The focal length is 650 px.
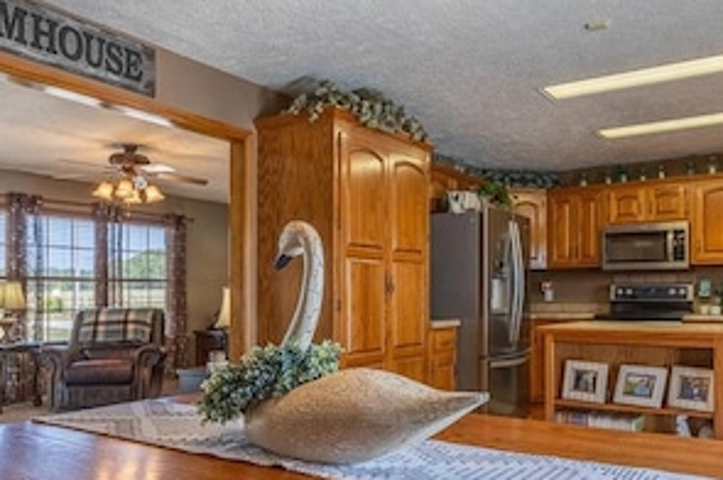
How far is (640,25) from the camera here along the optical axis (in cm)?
280

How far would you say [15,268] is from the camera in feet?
21.9

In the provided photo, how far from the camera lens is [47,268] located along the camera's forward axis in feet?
23.0

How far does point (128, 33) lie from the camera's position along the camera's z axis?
3063mm

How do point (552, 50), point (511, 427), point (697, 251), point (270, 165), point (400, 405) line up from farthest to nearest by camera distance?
point (697, 251), point (270, 165), point (552, 50), point (511, 427), point (400, 405)

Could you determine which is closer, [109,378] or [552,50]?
[552,50]

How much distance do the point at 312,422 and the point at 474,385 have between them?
153 inches

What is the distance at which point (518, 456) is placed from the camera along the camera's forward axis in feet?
4.12

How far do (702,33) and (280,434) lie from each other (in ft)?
8.77

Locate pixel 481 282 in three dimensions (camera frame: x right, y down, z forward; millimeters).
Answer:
(908, 325, 4761)

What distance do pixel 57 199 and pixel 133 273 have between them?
1144mm

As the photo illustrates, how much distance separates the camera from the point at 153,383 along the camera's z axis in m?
6.19

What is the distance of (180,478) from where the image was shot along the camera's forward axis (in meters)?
1.15

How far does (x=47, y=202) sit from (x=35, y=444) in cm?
614

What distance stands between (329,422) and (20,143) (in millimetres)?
5265

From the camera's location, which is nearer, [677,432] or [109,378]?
[677,432]

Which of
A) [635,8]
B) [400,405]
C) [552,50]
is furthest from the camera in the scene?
[552,50]

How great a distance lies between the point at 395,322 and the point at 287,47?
1700 millimetres

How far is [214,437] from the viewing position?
4.71 ft

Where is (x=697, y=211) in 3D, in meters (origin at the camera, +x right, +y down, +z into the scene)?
(2.88, -0.23, 5.34)

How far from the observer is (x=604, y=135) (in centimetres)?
480

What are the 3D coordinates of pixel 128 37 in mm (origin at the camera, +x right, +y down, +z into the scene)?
(-1023, -898, 3086)

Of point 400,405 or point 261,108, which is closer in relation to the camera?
point 400,405
